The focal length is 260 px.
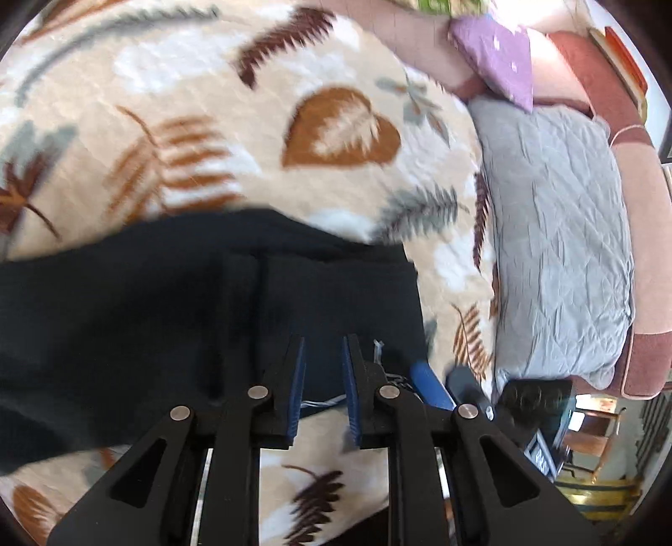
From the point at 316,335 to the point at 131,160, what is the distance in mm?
175

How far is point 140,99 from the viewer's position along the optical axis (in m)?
0.124

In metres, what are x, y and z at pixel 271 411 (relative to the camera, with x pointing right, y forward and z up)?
(-0.016, 0.071, -0.042)

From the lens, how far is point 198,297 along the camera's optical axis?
0.139 meters

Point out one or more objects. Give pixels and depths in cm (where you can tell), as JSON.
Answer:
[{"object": "purple pillow", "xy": [500, 55]}, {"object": "leaf-patterned blanket", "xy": [210, 105], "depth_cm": 15.7}]

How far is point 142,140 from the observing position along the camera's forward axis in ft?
0.428

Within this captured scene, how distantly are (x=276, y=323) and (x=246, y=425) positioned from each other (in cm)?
9.8

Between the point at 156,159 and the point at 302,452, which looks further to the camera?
the point at 302,452

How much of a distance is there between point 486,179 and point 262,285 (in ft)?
1.564

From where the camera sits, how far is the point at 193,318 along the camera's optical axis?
0.452 ft

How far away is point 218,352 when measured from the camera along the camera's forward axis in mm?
144

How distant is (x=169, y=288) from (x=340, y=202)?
15.6 centimetres

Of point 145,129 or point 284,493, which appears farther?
point 284,493

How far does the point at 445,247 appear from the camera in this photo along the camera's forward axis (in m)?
0.305

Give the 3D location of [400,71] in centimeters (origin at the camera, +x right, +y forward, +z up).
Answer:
(12.2, 30.1, 32.2)

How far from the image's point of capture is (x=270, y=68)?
0.185m

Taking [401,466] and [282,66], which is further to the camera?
[282,66]

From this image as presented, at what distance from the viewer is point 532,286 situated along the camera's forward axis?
13.49 inches
